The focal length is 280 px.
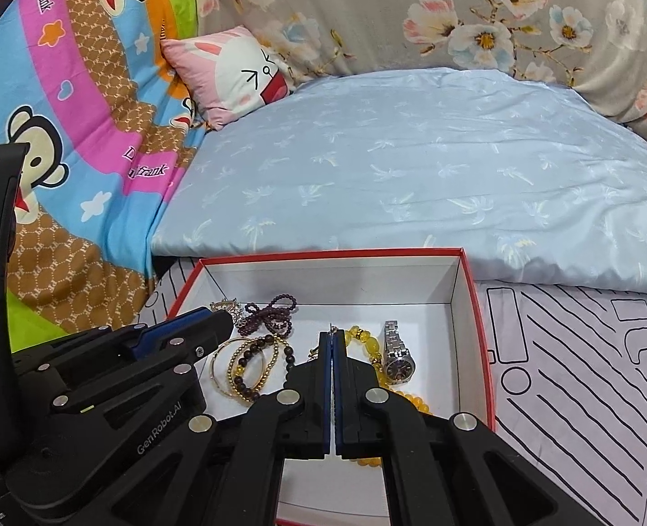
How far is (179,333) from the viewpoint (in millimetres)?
120

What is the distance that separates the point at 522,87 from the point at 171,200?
94.5cm

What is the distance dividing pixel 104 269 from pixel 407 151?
488 mm

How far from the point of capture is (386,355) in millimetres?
196

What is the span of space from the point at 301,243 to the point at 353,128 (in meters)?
0.304

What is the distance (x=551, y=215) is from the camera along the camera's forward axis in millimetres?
225

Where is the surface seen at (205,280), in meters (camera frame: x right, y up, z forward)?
(-0.113, -0.016, 0.252)

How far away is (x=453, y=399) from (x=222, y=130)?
766 mm

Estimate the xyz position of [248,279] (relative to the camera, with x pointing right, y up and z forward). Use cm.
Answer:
(-6.9, -1.5, 25.2)

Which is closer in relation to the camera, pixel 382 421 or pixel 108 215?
pixel 382 421

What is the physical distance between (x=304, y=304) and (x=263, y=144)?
14.39 inches

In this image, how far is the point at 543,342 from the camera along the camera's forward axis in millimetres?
177

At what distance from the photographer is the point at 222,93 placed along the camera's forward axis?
0.647m

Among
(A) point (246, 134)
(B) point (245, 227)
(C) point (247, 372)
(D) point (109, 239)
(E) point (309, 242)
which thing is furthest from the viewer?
(A) point (246, 134)

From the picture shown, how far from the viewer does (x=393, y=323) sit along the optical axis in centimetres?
21.9

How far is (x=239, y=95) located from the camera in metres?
0.678

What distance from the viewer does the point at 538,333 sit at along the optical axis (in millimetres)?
184

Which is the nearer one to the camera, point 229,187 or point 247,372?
point 247,372

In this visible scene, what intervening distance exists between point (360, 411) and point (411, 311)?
175mm

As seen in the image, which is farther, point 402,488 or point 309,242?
point 309,242

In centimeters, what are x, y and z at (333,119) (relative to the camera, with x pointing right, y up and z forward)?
(1.9, 29.3, 52.3)

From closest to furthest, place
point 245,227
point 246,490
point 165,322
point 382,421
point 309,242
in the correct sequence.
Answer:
point 246,490
point 382,421
point 165,322
point 309,242
point 245,227

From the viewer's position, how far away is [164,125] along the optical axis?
0.541 meters
